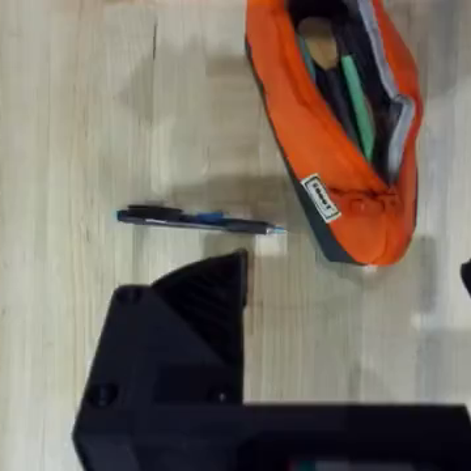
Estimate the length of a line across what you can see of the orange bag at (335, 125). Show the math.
Real span ≈ 10.4 cm
Opposite edges: (280, 145), (421, 97)
Span in the image = √((421 − 280)² + (145 − 97)²) = 149 px
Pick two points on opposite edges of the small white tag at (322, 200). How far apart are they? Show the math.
Real span ≈ 3.6 cm
Opposite edges: (309, 177), (333, 219)
Span in the image = √((333 − 309)² + (219 − 177)²) = 48 px
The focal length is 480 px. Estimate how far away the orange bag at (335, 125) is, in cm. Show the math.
Depth = focal length × real span ÷ span in the image = 480 × 10.4 ÷ 149 = 33.5 cm
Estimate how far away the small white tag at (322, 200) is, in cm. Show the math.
Depth = focal length × real span ÷ span in the image = 480 × 3.6 ÷ 48 = 36.0 cm
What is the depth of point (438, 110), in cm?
38.8
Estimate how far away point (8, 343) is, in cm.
42.4
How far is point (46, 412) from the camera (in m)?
0.42
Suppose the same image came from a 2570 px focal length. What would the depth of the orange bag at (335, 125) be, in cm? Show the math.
Depth = focal length × real span ÷ span in the image = 2570 × 10.4 ÷ 149 = 179.4 cm
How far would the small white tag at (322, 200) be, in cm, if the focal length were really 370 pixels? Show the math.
Depth = focal length × real span ÷ span in the image = 370 × 3.6 ÷ 48 = 27.8 cm
